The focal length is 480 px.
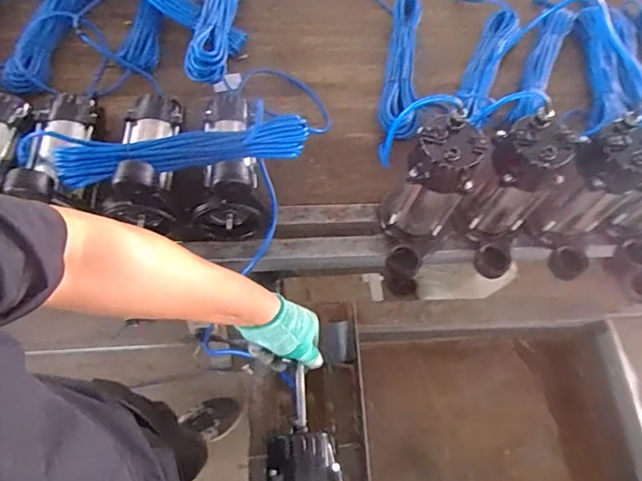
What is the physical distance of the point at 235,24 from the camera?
93.8 centimetres

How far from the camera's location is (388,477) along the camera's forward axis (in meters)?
0.785

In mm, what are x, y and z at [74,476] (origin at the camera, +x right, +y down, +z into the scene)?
(-159, 152, 317)

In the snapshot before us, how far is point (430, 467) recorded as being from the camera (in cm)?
78.7

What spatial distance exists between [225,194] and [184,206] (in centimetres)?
9.8

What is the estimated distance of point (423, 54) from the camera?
1.037 m

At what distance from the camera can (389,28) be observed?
998 millimetres

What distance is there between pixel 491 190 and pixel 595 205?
0.501 feet

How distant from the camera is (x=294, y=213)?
811mm

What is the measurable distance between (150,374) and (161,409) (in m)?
0.644

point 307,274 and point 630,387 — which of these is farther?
point 307,274

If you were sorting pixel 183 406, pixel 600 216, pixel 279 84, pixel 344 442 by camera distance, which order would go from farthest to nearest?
pixel 183 406 → pixel 279 84 → pixel 600 216 → pixel 344 442

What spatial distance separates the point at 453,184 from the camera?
2.086 ft

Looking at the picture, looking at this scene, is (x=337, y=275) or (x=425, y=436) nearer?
(x=425, y=436)

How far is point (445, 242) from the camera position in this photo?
812 millimetres

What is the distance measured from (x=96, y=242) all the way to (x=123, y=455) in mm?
184

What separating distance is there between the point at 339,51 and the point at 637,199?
0.612 metres

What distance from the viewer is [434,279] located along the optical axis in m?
1.508

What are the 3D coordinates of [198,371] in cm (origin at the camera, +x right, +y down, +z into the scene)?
(-36.0, 38.6, 142.8)

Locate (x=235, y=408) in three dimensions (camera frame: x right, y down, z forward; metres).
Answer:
(-0.238, 0.467, 1.349)

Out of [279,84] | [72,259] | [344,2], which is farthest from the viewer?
[344,2]

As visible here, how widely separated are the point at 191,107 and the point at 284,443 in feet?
2.001
